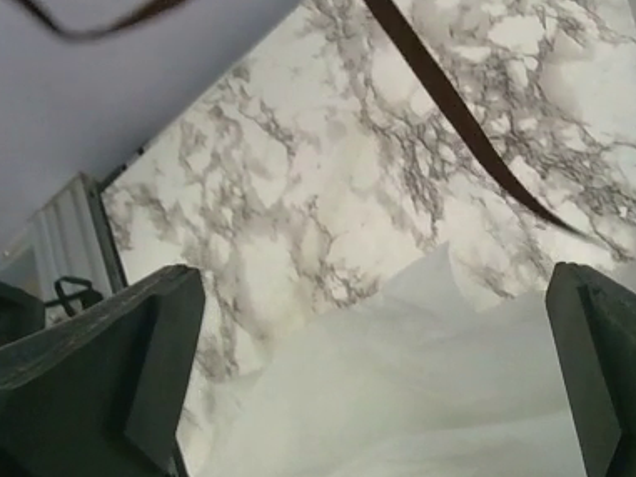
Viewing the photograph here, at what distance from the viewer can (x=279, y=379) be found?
515mm

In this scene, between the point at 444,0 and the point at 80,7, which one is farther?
the point at 80,7

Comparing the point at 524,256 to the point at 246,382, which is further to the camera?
the point at 246,382

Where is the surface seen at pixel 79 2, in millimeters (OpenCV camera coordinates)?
(-253, -253, 717)

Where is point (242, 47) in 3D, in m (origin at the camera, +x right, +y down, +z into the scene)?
(-0.093, -0.239, 0.821)

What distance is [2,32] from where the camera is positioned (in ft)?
2.333

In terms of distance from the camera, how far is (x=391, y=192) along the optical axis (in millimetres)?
562

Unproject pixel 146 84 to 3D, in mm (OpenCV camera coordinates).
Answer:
(-205, -187, 808)

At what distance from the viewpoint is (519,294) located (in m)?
0.457

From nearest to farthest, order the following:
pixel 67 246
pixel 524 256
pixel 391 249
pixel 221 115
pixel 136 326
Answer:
pixel 136 326 < pixel 524 256 < pixel 391 249 < pixel 221 115 < pixel 67 246

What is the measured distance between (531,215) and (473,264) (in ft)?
0.187

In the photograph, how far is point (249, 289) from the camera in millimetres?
614

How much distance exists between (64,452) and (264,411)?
43.2 centimetres

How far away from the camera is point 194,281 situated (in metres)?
0.149

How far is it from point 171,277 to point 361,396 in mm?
340

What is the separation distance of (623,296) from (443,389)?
29.6cm

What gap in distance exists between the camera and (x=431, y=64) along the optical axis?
23.41 inches

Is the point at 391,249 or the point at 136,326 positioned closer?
the point at 136,326

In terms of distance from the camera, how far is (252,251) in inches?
24.85

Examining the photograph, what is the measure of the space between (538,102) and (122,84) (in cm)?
50.4

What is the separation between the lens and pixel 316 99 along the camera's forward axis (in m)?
0.668

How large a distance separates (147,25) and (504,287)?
522 millimetres

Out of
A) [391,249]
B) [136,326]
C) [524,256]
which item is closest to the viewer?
[136,326]
